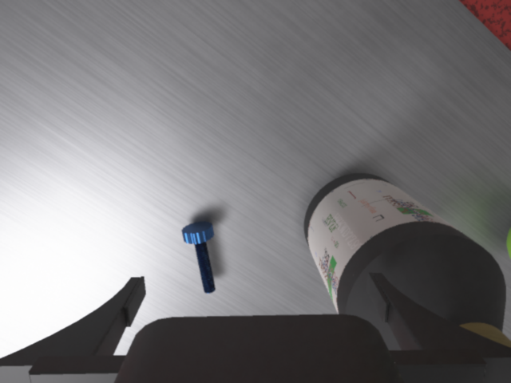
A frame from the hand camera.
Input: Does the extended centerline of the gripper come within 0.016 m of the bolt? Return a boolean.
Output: false
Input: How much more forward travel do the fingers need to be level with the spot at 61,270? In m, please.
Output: 0.100
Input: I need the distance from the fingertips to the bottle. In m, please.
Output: 0.059
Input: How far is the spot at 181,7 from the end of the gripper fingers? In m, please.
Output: 0.156
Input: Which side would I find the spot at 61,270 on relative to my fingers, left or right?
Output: left
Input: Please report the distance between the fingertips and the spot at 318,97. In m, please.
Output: 0.130
